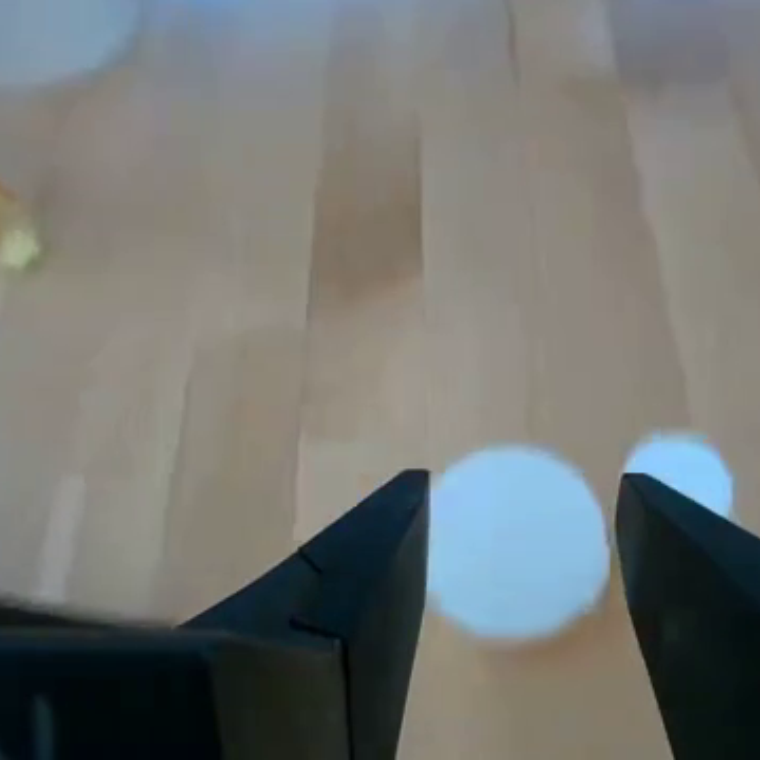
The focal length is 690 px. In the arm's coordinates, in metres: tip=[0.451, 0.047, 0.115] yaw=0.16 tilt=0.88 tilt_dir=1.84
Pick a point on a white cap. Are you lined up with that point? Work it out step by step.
White cap: at (518, 554)
Where the gripper would land if lowered straight down: (538, 582)
Error right in the picture ≈ -0.004 m
Error up in the picture ≈ 0.006 m
Picture right, in the arm's axes = (cos(yaw), sin(yaw)) = (cos(0.16), sin(0.16)) = (0.987, 0.159)
Picture up, in the arm's axes = (-sin(yaw), cos(yaw)) = (-0.159, 0.987)
Move = error right · picture right + error up · picture up = -0.004 · (0.987, 0.159) + 0.006 · (-0.159, 0.987) = (-0.005, 0.005) m
New position = tip + move = (0.451, 0.047) + (-0.005, 0.005) = (0.446, 0.052) m
Length of the move = √((-0.005)² + 0.005²) = 0.007 m
Lined up (within 0.02 m)? 0.007 < 0.02, so yes
